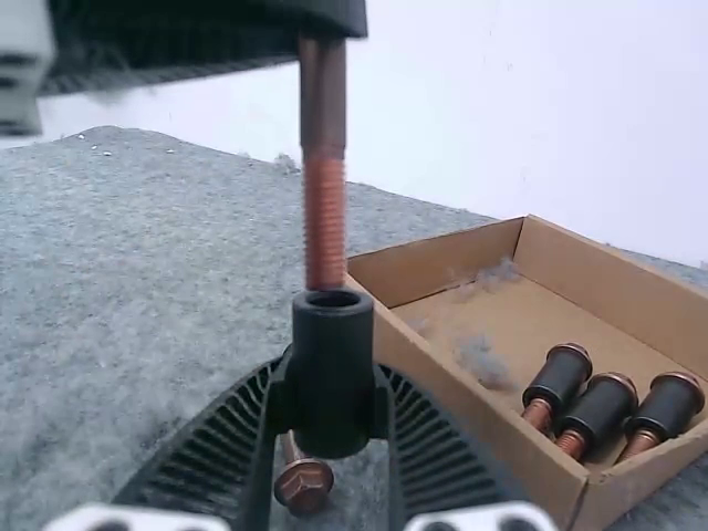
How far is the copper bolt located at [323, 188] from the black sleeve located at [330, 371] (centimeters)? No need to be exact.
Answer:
4 cm
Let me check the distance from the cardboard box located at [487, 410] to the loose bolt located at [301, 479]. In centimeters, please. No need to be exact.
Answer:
7 cm
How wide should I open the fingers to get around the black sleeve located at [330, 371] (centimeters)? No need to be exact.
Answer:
2 cm
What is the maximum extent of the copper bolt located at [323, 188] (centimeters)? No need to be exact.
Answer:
5 cm
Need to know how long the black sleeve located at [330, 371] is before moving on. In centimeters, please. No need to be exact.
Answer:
4 cm
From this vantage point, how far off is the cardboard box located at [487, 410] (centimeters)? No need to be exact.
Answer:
17 cm
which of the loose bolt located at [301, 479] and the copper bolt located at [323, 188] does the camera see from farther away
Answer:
the loose bolt
